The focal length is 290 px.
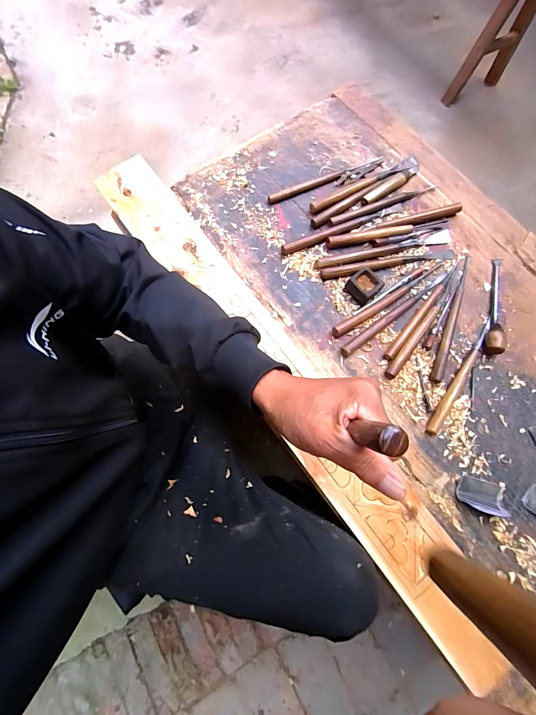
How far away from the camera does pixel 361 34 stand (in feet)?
4.72

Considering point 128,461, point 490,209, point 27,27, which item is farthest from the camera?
point 27,27

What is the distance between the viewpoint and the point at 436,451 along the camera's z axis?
1.445ft

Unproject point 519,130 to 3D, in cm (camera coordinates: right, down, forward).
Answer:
(104.6, -94.6, 122.4)

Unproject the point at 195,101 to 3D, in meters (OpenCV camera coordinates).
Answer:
(-0.322, -1.138, 1.309)

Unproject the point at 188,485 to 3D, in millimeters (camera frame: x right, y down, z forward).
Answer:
(-120, 192, 442)

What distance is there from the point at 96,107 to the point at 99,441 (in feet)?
5.31

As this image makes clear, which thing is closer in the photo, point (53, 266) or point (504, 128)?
point (53, 266)

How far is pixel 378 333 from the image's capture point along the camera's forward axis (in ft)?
1.60

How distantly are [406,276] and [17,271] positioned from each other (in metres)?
0.53

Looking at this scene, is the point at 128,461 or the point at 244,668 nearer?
the point at 128,461

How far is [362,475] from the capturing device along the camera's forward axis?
208 mm

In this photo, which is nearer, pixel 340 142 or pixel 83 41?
pixel 340 142

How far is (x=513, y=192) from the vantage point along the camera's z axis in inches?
49.17

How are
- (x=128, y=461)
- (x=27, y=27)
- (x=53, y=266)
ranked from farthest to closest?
(x=27, y=27) > (x=128, y=461) > (x=53, y=266)

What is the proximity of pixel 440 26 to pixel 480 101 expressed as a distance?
1.900ft

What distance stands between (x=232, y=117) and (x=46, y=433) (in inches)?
59.88

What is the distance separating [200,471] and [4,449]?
304mm

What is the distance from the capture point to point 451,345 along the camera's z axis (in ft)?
1.61

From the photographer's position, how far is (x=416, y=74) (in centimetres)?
137.1

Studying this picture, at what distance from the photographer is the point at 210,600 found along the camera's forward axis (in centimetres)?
37.9

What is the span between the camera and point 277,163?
1.960 feet

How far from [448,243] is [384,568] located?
54.3cm
